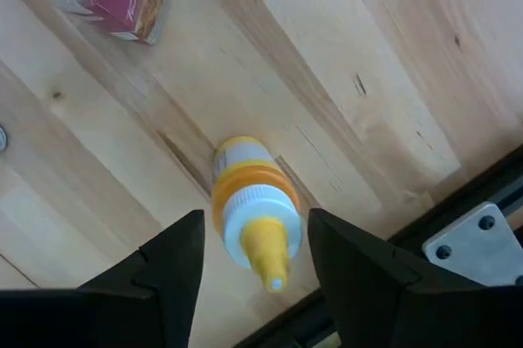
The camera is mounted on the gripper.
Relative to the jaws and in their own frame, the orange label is 0.008 m left, 0.012 m up and 0.017 m forward.
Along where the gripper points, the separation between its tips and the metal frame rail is 0.074 m.
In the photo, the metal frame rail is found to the right of the gripper.
